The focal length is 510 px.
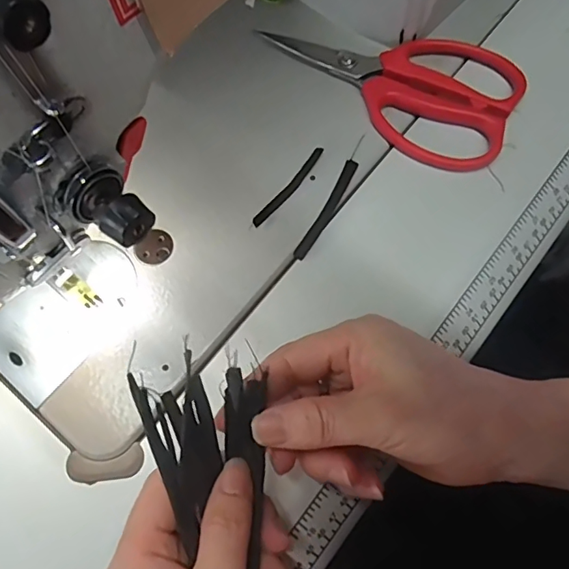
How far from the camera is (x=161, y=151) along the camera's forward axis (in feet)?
1.082

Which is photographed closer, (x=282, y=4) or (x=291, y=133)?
(x=291, y=133)

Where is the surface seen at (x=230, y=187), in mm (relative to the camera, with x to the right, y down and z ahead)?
(-34, -62, 323)

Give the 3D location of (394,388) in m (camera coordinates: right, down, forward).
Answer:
(0.046, 0.043, 0.211)

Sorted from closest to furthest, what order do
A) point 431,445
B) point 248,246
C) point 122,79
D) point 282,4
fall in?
point 122,79
point 431,445
point 248,246
point 282,4

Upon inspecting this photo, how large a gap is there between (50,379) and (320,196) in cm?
19.4

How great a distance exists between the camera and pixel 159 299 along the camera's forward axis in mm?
303

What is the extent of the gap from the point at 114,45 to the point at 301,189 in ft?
0.579

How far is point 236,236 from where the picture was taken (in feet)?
1.028

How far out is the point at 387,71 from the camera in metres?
0.340

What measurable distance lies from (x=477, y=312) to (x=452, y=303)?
19 mm

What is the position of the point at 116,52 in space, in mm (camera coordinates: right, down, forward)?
(-55, -76, 163)

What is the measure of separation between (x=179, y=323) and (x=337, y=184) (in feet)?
0.430

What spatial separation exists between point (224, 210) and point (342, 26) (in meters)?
0.168

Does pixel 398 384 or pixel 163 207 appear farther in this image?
pixel 163 207

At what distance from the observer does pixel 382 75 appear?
340 mm

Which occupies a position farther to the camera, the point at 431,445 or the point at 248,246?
the point at 248,246

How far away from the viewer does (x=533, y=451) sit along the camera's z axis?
21.1 centimetres

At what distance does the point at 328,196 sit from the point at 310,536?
0.195 m

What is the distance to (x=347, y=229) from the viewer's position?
31.2cm

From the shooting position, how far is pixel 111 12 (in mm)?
150

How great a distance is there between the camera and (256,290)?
30.2 centimetres

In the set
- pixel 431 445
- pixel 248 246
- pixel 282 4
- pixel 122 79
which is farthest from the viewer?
pixel 282 4
